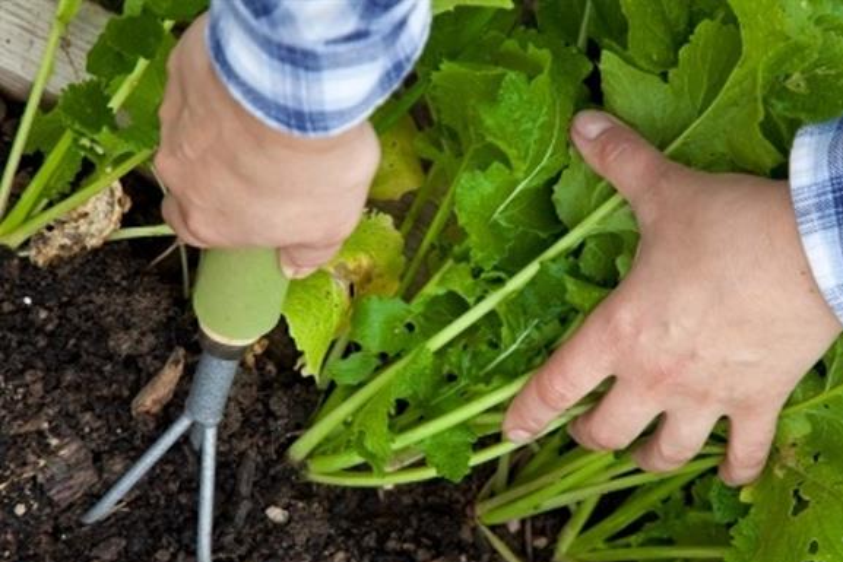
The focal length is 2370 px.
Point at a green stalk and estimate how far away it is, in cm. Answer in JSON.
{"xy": [455, 329], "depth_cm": 105.2}
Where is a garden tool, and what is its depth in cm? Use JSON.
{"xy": [225, 339], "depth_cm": 98.1}
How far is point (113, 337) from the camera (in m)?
1.099
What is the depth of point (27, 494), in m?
1.075
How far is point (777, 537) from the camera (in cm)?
107.1
